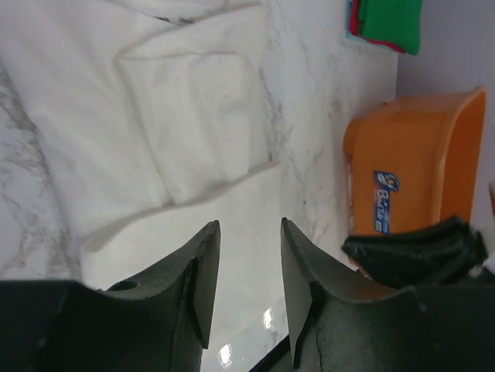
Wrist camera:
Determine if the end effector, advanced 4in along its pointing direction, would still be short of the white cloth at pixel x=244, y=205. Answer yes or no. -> Yes.
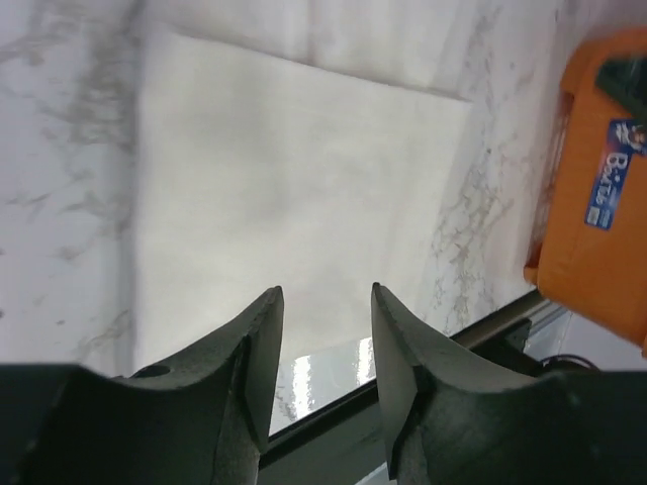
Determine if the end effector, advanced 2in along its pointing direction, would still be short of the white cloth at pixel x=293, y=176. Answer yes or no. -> Yes.
